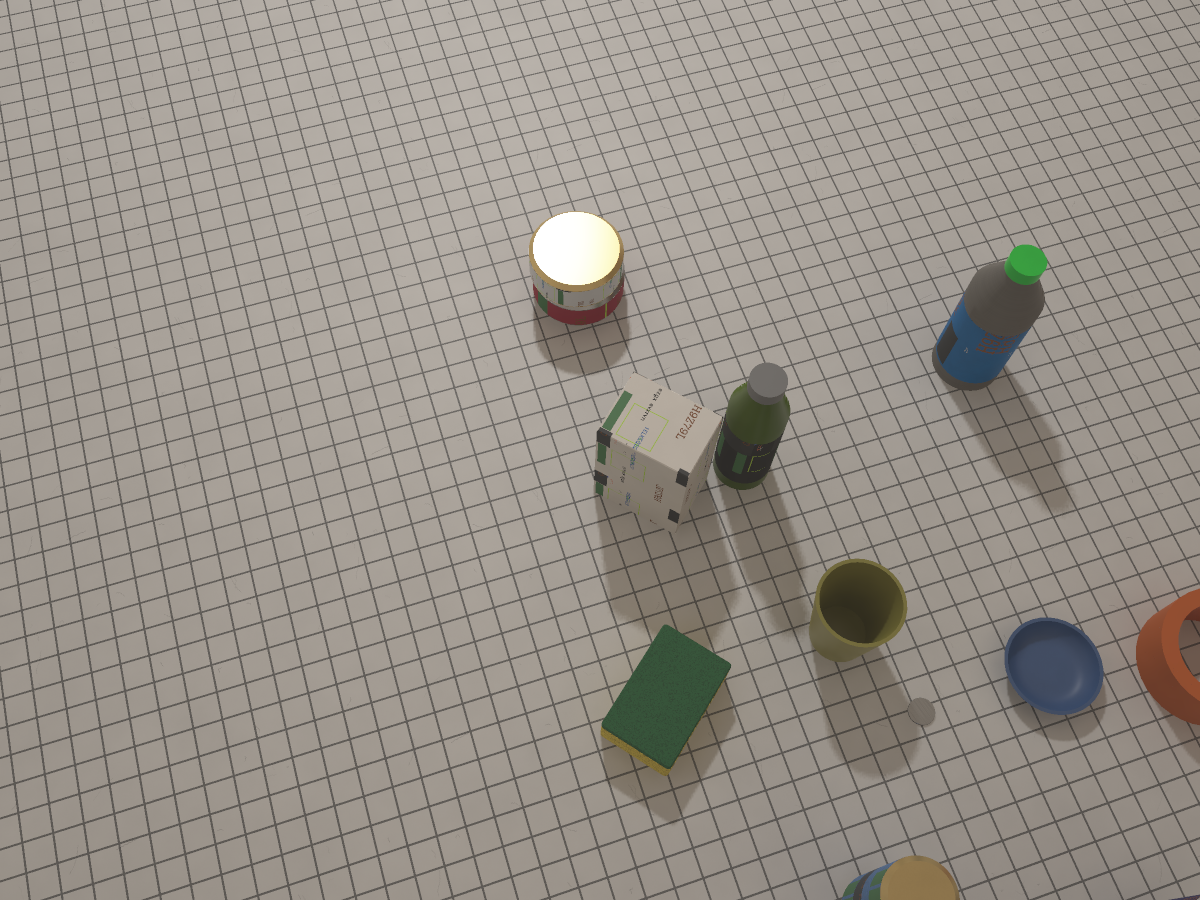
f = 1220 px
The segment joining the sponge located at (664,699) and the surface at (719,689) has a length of 0.06 metres.
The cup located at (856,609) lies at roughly 1.01 metres from the camera.
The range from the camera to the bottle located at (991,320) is 1.01 metres.
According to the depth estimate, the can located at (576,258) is 1.08 metres from the camera.
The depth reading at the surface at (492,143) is 1.21 metres.
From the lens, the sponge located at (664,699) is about 0.95 metres away.
